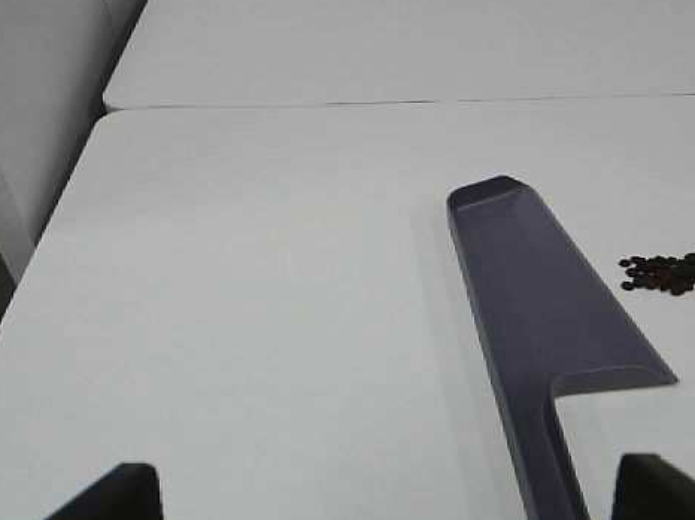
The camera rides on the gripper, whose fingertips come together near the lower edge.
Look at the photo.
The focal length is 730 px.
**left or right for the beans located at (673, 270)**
right

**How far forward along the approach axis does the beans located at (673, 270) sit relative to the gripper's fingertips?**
37.9 cm

